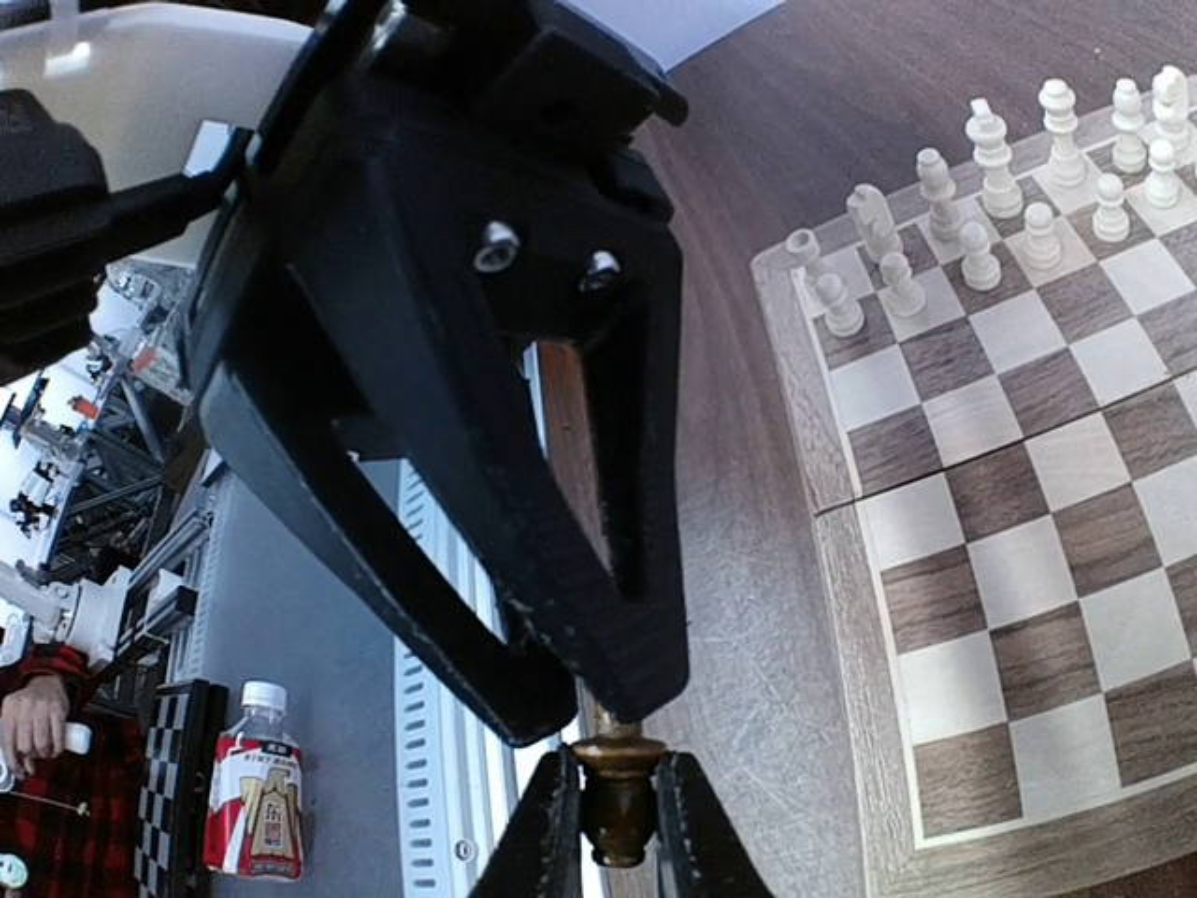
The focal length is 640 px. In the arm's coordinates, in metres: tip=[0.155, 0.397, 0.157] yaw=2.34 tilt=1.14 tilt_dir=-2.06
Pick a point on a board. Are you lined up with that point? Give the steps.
Board: pixel (1048, 562)
Spot straight below the gripper: (617, 784)
Offset right in the picture ≈ 0.085 m
Offset up in the picture ≈ 0.055 m
Picture right, in the arm's axes = (cos(yaw), sin(yaw)) = (cos(2.34), sin(2.34)) = (-0.696, 0.718)
Picture up, in the arm's axes = (-sin(yaw), cos(yaw)) = (-0.718, -0.696)
Move = offset right × picture right + offset up × picture up = 0.085 × (-0.696, 0.718) + 0.055 × (-0.718, -0.696) = (-0.099, 0.023) m
Goal = tip + move = (0.155, 0.397) + (-0.099, 0.023) = (0.056, 0.420) m
Length of the move = √((-0.099)² + 0.023²) = 0.102 m
Lined up (within 0.02 m)? 0.102 ≥ 0.02, so no
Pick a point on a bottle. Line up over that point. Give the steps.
Bottle: pixel (262, 786)
Spot straight below the gripper: (617, 784)
Offset right in the picture ≈ -0.328 m
Offset up in the picture ≈ 0.006 m
Picture right, in the arm's axes = (cos(yaw), sin(yaw)) = (cos(2.34), sin(2.34)) = (-0.696, 0.718)
Picture up, in the arm's axes = (-sin(yaw), cos(yaw)) = (-0.718, -0.696)
Move = offset right × picture right + offset up × picture up = -0.328 × (-0.696, 0.718) + 0.006 × (-0.718, -0.696) = (0.224, -0.240) m
Goal = tip + move = (0.155, 0.397) + (0.224, -0.240) = (0.379, 0.157) m
Length of the move = √(0.224² + (-0.240)²) = 0.328 m
Lined up to begin with (within 0.02 m)? 0.328 ≥ 0.02, so no
